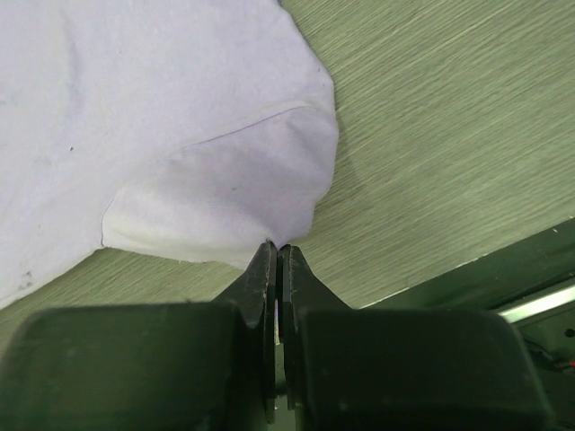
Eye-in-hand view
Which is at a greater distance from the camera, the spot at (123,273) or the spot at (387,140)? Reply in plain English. The spot at (123,273), by depth.
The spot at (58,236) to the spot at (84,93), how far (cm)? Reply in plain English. It comes to 14.5 cm.
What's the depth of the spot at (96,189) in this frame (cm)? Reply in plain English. The depth is 34.0 cm.
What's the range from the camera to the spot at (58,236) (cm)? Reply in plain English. It's 35.4 cm away.
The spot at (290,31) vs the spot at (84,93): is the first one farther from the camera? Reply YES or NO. NO
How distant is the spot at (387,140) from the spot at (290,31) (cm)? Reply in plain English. 11.8 cm
